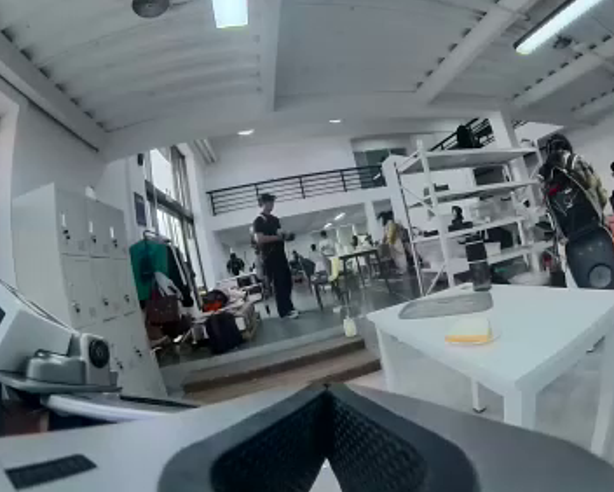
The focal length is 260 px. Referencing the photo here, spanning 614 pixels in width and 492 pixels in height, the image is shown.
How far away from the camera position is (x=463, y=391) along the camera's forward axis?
134.9cm

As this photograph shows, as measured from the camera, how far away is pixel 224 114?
8.632 ft

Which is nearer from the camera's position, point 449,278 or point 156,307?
point 449,278

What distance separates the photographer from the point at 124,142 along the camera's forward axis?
258.3 cm

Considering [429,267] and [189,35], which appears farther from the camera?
[429,267]

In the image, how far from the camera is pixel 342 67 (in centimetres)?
246.7

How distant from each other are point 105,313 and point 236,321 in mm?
1527

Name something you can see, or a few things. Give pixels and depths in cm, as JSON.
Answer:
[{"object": "bread", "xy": [470, 332], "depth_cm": 59.2}]

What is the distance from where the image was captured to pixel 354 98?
9.625ft

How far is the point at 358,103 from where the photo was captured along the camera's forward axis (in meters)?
2.945

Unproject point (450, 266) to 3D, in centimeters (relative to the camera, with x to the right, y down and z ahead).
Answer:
(141.0, 19.2, 235.7)

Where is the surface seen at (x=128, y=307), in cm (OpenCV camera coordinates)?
(-149.3, 50.0, 195.4)

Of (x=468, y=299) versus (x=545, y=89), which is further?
(x=545, y=89)

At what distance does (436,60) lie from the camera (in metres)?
2.395

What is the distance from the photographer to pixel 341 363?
2234mm

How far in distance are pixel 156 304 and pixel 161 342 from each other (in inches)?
18.35

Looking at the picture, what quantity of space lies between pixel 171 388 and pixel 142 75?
292.9cm

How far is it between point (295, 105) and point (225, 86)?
2.606 feet
